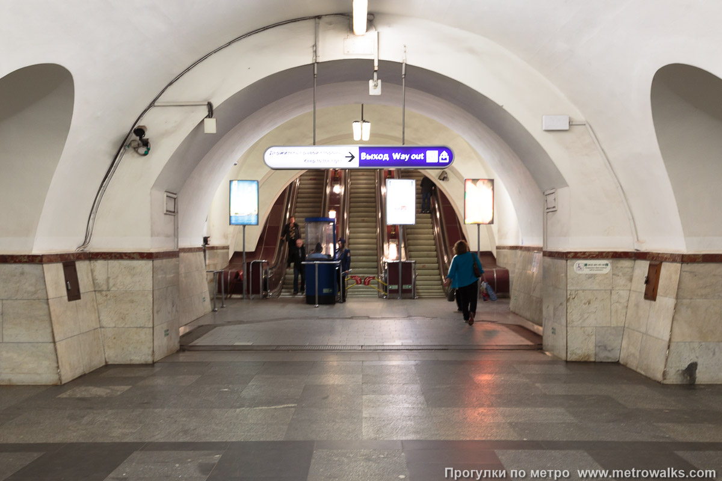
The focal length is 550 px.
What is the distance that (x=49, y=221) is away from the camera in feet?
18.6

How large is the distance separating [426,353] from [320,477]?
3.68 m

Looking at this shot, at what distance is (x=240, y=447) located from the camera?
3709mm

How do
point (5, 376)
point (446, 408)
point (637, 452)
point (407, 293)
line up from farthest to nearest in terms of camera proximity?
point (407, 293), point (5, 376), point (446, 408), point (637, 452)

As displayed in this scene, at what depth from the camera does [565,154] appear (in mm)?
6359

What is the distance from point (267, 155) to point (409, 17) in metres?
2.33

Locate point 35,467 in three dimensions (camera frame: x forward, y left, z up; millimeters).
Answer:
(3375, 1998, -1395)

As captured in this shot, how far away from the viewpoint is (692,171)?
17.8 ft

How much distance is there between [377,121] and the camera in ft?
47.3

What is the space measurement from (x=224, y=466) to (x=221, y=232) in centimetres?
1128

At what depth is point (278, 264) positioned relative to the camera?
14.9m

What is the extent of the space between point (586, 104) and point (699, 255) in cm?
198

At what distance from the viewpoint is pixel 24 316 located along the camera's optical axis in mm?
5477

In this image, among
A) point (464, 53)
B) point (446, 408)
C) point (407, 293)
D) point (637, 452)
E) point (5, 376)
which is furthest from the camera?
point (407, 293)

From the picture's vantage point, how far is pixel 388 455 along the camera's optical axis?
3539 mm

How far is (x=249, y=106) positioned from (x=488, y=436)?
17.2 feet

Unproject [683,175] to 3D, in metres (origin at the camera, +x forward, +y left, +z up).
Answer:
(5.42, -3.18, 0.64)

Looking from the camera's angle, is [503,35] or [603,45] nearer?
[603,45]

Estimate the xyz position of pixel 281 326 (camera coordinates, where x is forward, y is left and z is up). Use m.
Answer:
(8.68, 1.26, -1.36)

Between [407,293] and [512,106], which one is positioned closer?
[512,106]

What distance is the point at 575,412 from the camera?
4441 mm

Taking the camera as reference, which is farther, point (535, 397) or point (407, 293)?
point (407, 293)

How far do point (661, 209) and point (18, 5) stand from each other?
19.7 ft
